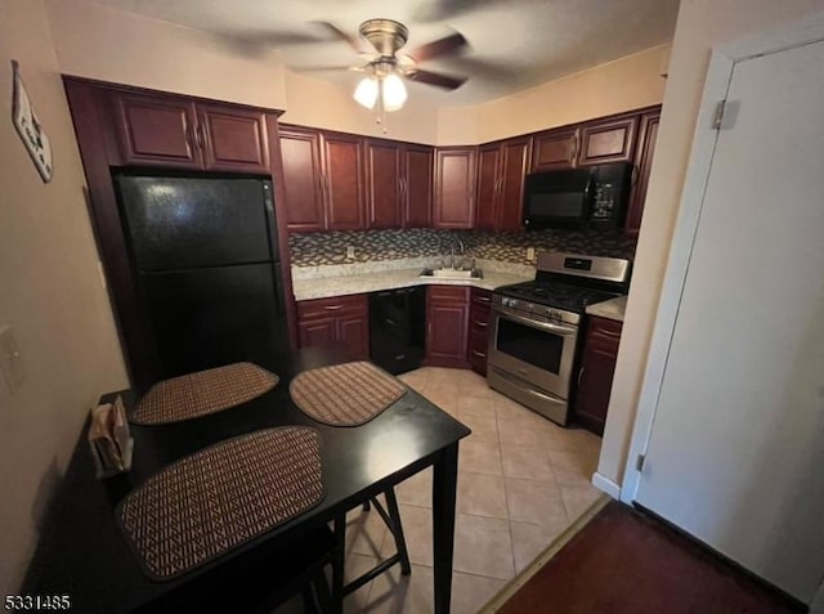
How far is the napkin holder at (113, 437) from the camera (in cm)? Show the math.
Edges: (101, 403), (119, 474)
Physical size ~ 17.4 cm
Size in pixels = sqrt((119 - 101)**2 + (474 - 403)**2) = 73 px
Focal length ~ 340 px
Depth = focal length * physical size / size in pixels = 340 * 17.4 / 73 = 81.0 cm
